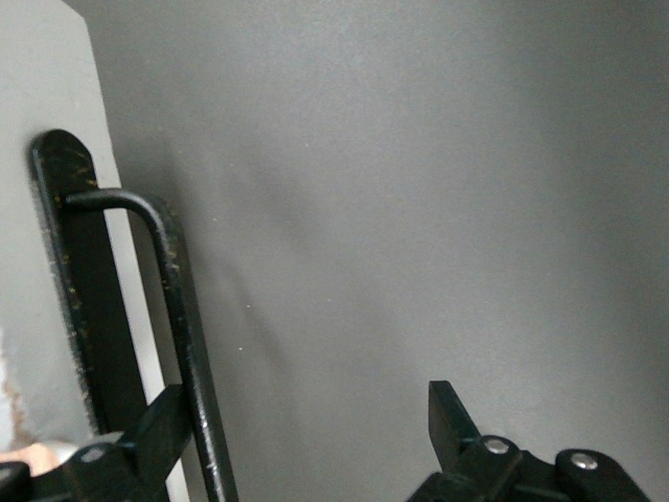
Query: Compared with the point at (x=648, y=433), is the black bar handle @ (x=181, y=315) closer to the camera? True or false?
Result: true
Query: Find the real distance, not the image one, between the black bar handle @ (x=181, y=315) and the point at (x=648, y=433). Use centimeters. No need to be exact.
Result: Straight line: 35 cm.
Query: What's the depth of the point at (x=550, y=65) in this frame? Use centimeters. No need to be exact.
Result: Maybe 27 cm.
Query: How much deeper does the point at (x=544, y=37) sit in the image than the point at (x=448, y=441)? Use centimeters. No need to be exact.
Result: Approximately 14 cm.
